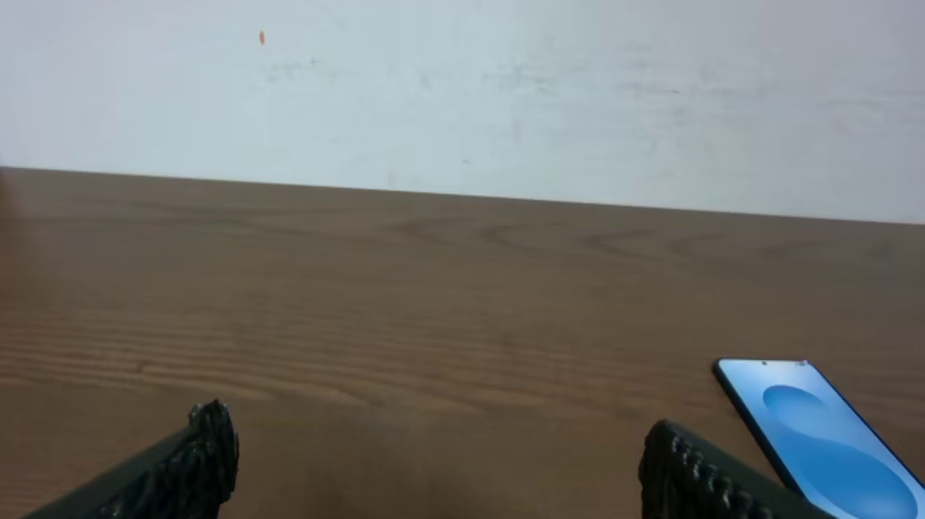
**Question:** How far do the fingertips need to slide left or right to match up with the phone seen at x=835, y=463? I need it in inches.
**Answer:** 9.3in right

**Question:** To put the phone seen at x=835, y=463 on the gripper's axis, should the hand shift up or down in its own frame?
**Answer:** down

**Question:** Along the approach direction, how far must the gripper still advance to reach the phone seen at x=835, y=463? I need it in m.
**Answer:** 0.144m

